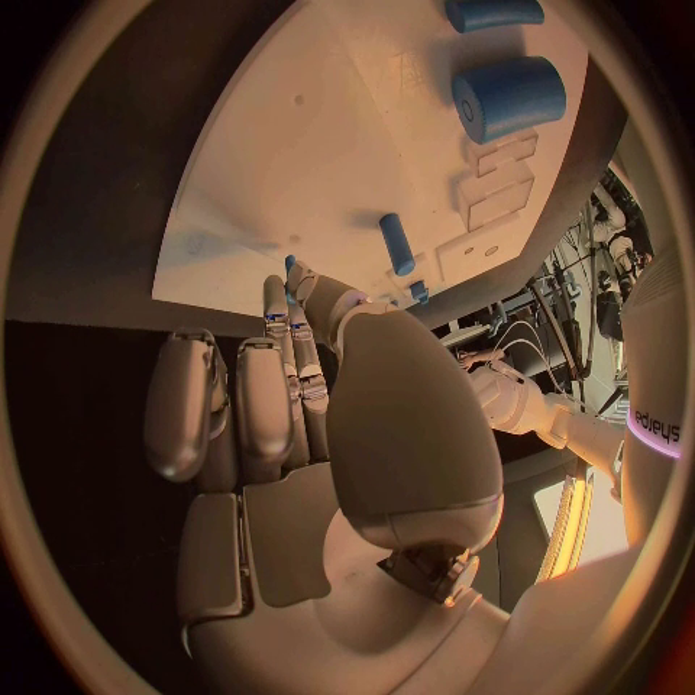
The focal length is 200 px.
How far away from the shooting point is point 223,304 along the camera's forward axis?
0.204 m

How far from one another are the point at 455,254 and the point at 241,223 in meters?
0.235

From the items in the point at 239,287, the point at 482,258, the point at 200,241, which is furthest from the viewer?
the point at 482,258

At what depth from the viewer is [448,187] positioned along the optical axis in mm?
126

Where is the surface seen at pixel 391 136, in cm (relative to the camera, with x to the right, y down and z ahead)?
(2.9, -9.7, 8.6)

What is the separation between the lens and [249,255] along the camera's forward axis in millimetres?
150

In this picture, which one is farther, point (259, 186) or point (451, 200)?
point (451, 200)

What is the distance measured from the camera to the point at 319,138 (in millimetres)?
81

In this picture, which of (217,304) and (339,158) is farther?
(217,304)

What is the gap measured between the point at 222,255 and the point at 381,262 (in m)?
0.163

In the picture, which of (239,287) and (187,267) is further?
(239,287)

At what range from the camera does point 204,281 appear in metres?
0.158

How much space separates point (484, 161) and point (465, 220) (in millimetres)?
55

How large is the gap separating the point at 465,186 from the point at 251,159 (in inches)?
6.15

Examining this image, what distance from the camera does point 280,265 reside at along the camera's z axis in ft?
0.558

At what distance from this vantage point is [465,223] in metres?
0.146

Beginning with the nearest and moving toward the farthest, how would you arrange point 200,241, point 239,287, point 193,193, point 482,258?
point 193,193, point 200,241, point 239,287, point 482,258

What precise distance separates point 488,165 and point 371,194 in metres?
0.091

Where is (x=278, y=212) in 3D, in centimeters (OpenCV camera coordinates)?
(-4.3, -7.4, 11.9)

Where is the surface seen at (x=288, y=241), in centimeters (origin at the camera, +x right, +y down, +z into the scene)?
(-4.3, -6.8, 14.6)

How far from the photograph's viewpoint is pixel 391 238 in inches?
5.16

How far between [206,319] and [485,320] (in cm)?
183.3

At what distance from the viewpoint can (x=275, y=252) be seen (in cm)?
15.2
